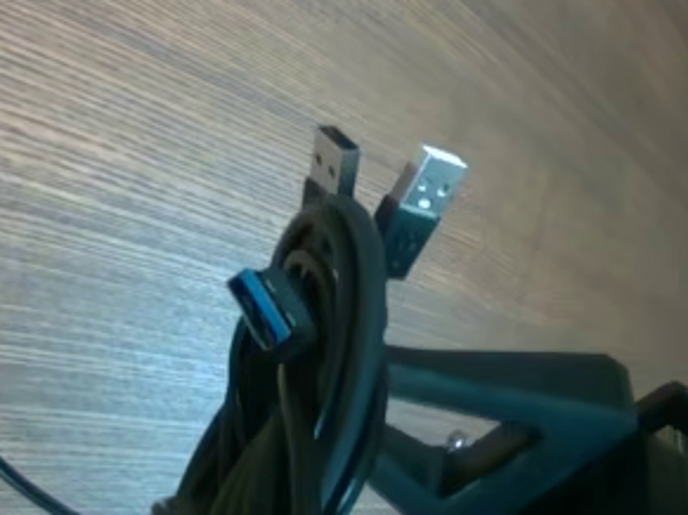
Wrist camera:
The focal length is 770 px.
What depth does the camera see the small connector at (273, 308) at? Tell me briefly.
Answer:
The distance between the lens and the small connector at (273, 308) is 11.9cm.
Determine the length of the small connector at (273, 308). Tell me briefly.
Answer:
Physically, the small connector at (273, 308) is about 1.5cm in length.
